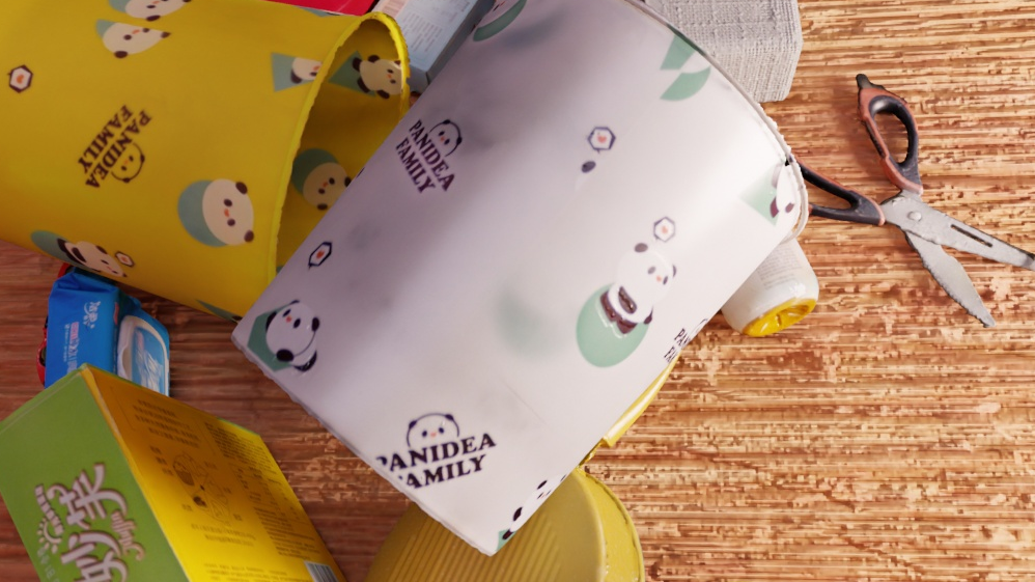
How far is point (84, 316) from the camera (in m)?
0.69
